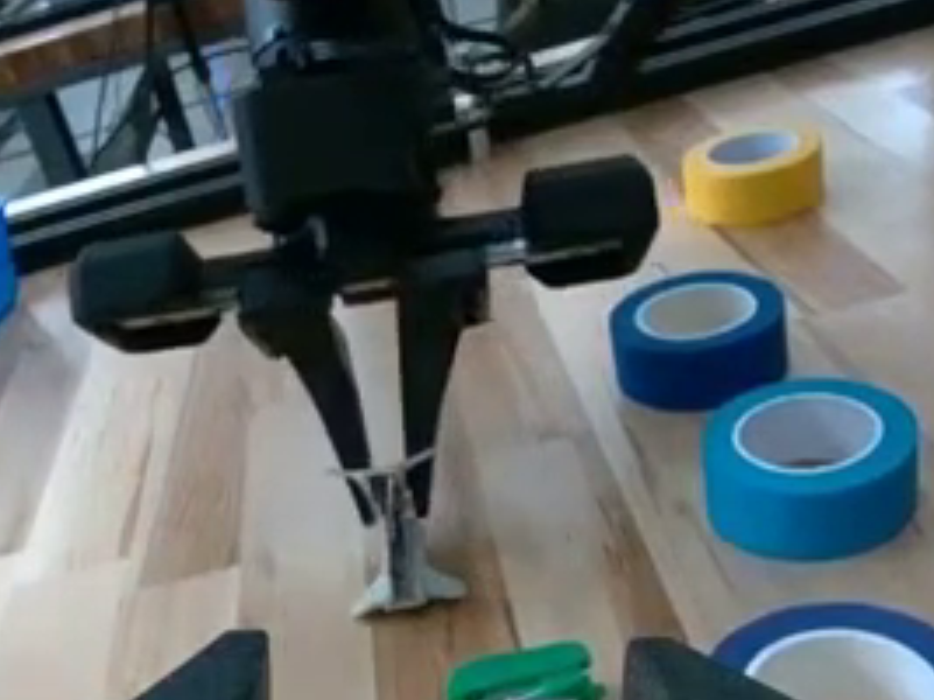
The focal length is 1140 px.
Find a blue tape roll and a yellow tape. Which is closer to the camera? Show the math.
Blue tape roll: at (844, 656), depth ≈ 26.7 cm
Yellow tape: at (757, 166), depth ≈ 50.6 cm
Comparison: 26.7 < 50.6
Answer: blue tape roll
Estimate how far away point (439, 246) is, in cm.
35.9
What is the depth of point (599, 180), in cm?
34.5
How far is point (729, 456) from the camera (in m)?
0.34
